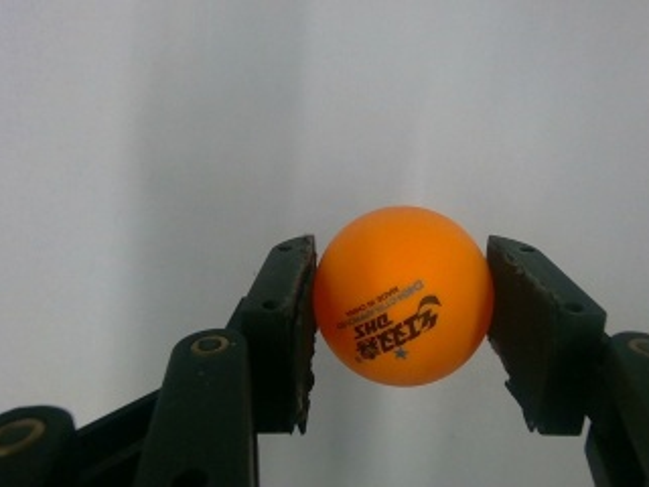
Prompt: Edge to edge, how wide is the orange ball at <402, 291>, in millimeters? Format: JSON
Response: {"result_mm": 33}

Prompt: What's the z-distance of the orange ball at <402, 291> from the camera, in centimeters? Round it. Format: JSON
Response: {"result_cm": 7}

